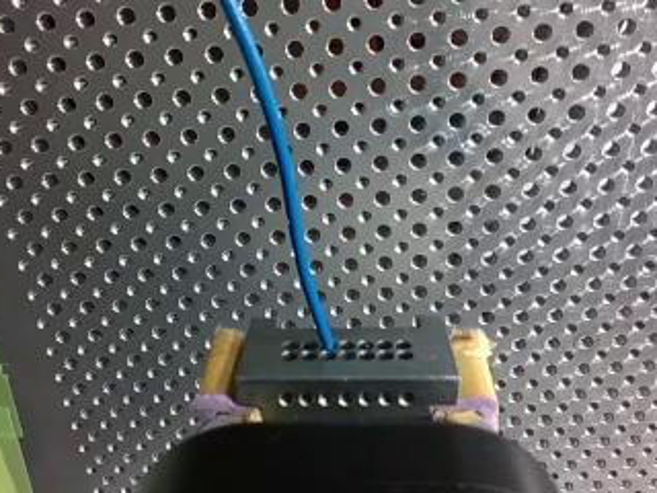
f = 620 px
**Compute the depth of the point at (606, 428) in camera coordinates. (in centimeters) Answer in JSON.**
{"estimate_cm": 40.0}

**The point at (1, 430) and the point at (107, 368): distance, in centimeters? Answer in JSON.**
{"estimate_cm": 9.5}

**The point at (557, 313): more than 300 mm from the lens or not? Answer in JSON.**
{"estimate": true}

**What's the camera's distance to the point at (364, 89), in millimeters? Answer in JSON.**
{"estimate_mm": 315}

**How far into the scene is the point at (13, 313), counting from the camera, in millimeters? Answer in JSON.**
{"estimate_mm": 382}

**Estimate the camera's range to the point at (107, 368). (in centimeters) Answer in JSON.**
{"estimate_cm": 39.7}

